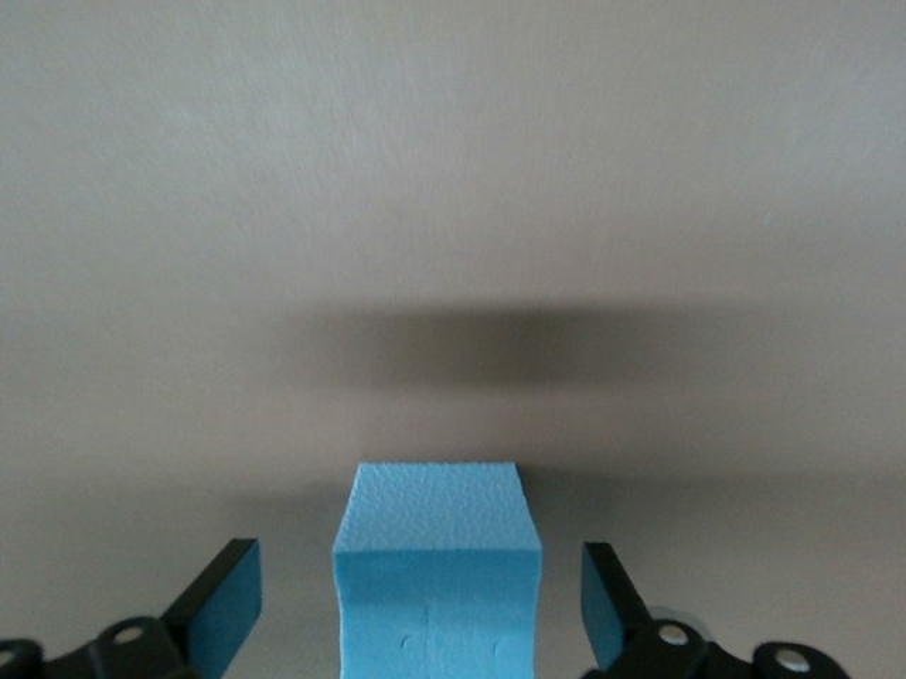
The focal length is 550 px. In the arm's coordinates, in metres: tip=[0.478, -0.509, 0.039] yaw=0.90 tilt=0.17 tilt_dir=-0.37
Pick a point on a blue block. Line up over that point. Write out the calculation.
Blue block: at (436, 580)
Spot straight below the gripper: (422, 552)
Error right in the image ≈ 0.004 m
Error up in the image ≈ 0.000 m
Image right, in the arm's axes = (cos(yaw), sin(yaw)) = (cos(0.90), sin(0.90)) = (0.622, 0.783)
Image up, in the arm's axes = (-sin(yaw), cos(yaw)) = (-0.783, 0.622)
Move = error right × image right + error up × image up = 0.004 × (0.622, 0.783) + 0.000 × (-0.783, 0.622) = (0.002, 0.003) m
New position = tip + move = (0.478, -0.509) + (0.002, 0.003) = (0.480, -0.506) m
Distance to move = √(0.002² + 0.003²) = 0.004 m
Lined up already (within 0.02 m)? 0.004 < 0.02, so yes
